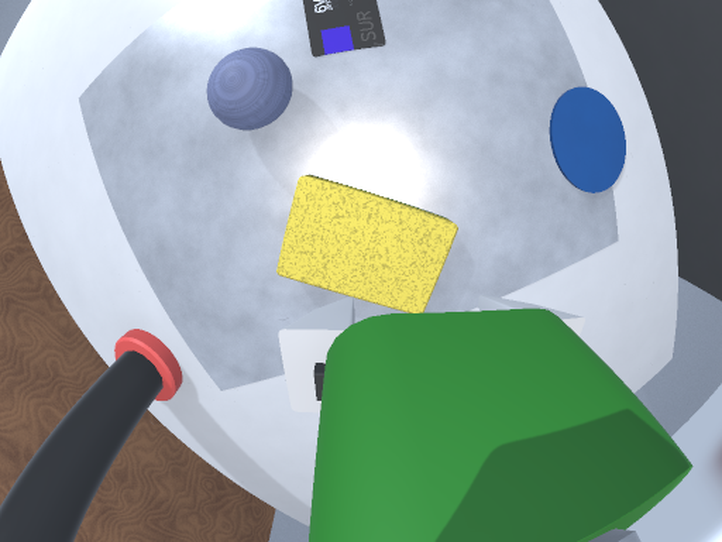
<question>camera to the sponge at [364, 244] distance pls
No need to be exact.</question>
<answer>About 20 cm.</answer>
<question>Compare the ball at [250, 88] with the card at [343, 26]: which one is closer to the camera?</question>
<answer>Should be the ball.</answer>
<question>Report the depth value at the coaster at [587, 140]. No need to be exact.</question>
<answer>Maybe 18 cm.</answer>
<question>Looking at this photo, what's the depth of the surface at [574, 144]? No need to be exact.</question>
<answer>Looks like 19 cm.</answer>
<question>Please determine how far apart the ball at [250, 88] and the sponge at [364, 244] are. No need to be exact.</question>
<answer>Approximately 12 cm.</answer>
